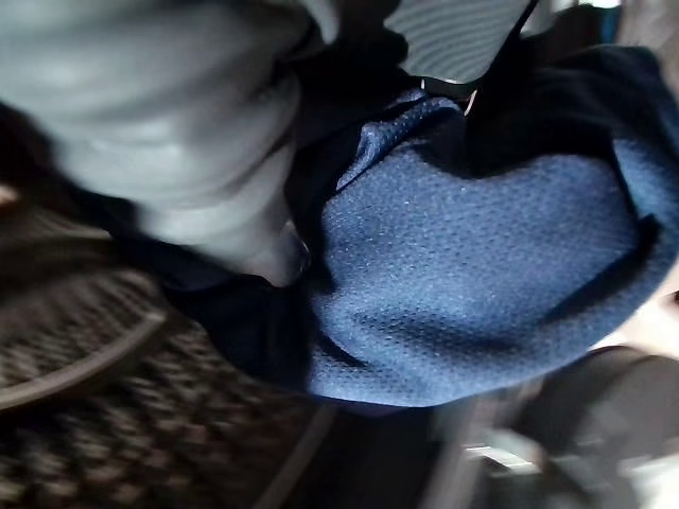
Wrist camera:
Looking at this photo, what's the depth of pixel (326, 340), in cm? about 7.4 centimetres
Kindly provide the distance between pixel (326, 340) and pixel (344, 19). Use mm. about 70 millimetres
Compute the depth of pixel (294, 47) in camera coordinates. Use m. about 0.064 metres
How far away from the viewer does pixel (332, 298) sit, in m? about 0.073 metres
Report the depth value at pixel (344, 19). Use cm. about 7.3 centimetres
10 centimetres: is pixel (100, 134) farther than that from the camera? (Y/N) N
